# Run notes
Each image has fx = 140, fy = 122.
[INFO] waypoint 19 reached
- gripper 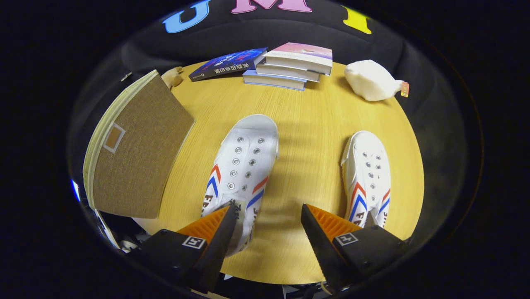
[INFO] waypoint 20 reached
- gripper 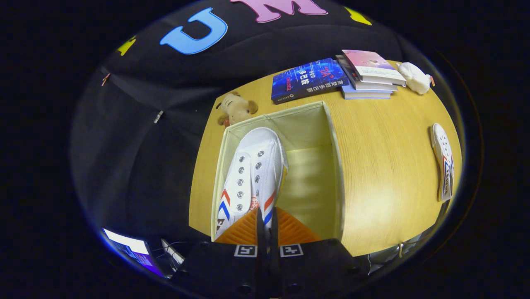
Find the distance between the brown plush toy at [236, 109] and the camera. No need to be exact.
48 centimeters
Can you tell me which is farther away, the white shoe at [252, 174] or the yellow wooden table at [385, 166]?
the yellow wooden table
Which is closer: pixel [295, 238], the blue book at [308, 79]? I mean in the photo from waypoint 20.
pixel [295, 238]
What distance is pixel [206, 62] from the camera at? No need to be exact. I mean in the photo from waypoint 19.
38 centimeters
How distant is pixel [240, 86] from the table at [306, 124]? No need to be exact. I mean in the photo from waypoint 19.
23 centimeters
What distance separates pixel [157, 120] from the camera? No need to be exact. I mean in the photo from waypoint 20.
68 centimeters
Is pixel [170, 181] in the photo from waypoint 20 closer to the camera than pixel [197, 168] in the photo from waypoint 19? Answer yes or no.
no
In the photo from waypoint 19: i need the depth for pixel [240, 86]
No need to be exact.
33 centimeters
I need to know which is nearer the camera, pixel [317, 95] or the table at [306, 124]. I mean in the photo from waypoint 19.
the table at [306, 124]
